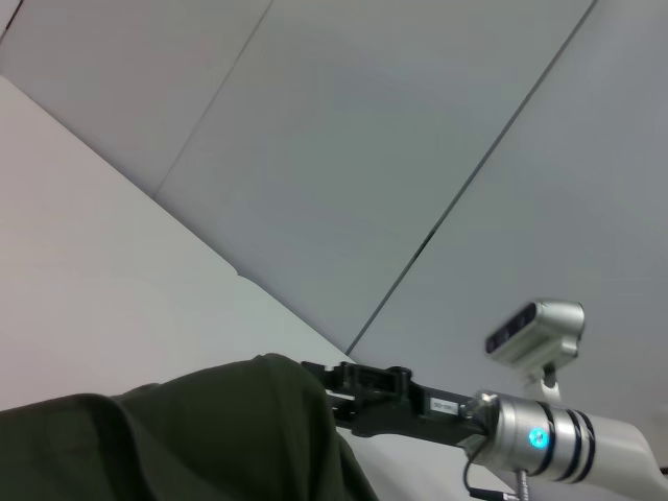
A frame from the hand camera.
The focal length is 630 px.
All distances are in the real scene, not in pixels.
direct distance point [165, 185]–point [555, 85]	56 cm
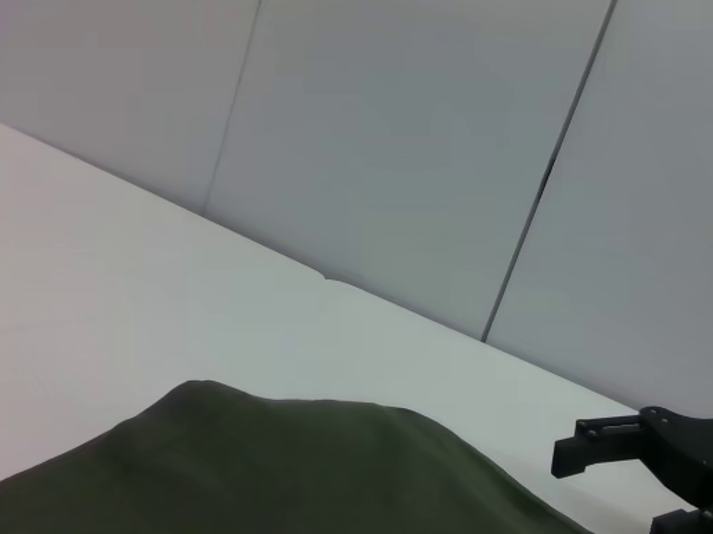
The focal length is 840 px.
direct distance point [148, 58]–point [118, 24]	6 cm
